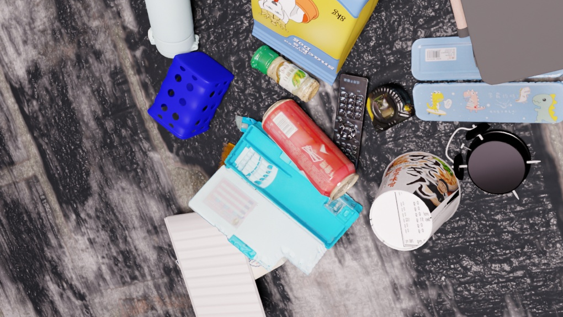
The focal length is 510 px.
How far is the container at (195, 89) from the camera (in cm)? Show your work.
Edges: (209, 56), (171, 133)
True span: about 14.3 cm
Apparent span = sqrt((209 - 171)^2 + (133 - 56)^2) = 86 px
Depth = focal length * true span / apparent span = 510 * 14.3 / 86 = 84.8 cm
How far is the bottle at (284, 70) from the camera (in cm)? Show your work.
Edges: (254, 52), (315, 94)
True span: about 11.6 cm
Apparent span = sqrt((315 - 254)^2 + (94 - 52)^2) = 74 px
Depth = focal length * true span / apparent span = 510 * 11.6 / 74 = 79.9 cm
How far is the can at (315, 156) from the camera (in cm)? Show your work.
Edges: (269, 107), (347, 190)
True span: about 17.6 cm
Apparent span = sqrt((347 - 269)^2 + (190 - 107)^2) = 114 px
Depth = focal length * true span / apparent span = 510 * 17.6 / 114 = 78.7 cm
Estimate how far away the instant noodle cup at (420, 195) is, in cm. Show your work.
Edges: (413, 151), (413, 250)
True span: about 14.1 cm
Apparent span = 250 - 151 = 99 px
Depth = focal length * true span / apparent span = 510 * 14.1 / 99 = 72.6 cm
